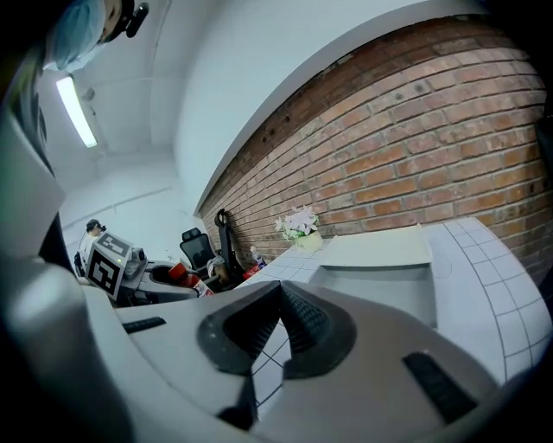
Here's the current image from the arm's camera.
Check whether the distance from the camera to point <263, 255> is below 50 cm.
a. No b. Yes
a. No
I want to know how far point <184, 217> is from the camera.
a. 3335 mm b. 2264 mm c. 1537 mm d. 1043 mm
b. 2264 mm
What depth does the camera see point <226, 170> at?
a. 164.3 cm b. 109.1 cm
b. 109.1 cm
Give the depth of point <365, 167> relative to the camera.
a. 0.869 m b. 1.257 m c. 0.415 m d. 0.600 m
c. 0.415 m
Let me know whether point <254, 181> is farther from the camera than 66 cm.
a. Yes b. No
a. Yes
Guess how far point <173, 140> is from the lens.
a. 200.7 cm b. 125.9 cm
a. 200.7 cm
